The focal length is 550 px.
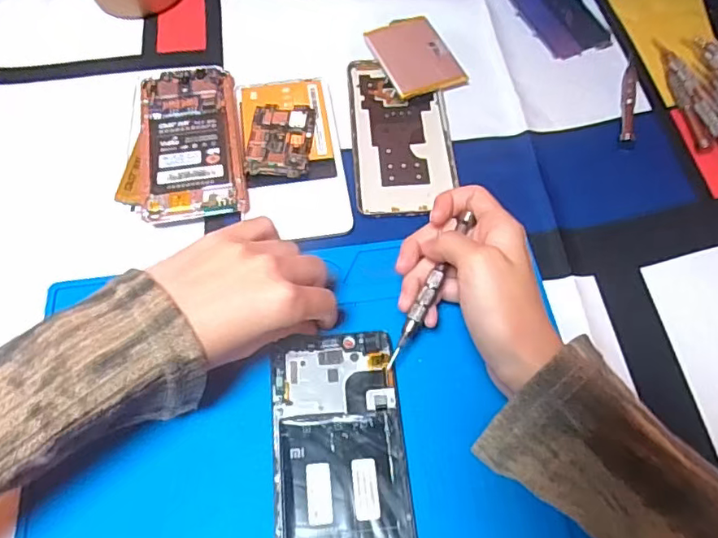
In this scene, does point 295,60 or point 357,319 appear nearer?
point 357,319

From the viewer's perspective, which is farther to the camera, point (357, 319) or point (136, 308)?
point (357, 319)

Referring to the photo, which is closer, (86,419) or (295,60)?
(86,419)

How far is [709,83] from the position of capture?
0.447m

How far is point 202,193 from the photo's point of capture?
383 mm

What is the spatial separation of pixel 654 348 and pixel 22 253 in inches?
21.70

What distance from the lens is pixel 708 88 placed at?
0.445 metres

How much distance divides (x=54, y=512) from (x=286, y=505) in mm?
126

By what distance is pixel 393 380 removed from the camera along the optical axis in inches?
12.93

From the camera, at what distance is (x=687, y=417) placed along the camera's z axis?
0.326 metres

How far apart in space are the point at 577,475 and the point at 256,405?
176mm

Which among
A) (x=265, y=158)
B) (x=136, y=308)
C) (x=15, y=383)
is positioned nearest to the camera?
(x=15, y=383)

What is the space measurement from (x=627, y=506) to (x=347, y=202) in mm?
245

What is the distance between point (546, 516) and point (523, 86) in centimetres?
31.9

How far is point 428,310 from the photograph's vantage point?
1.071 ft

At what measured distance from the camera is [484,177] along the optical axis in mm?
413

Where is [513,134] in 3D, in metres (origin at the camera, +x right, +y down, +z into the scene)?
(0.119, -0.104, 0.429)

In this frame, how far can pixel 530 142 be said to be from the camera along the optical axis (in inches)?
16.66

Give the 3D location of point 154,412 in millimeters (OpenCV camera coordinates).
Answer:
(-107, 75, 287)

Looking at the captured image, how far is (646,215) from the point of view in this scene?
1.304 ft

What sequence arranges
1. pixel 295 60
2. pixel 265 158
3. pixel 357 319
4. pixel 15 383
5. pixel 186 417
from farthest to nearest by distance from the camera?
1. pixel 295 60
2. pixel 265 158
3. pixel 357 319
4. pixel 186 417
5. pixel 15 383

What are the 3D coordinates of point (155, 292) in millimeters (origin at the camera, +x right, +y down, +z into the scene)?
(-96, 11, 259)

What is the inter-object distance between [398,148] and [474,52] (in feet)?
0.383
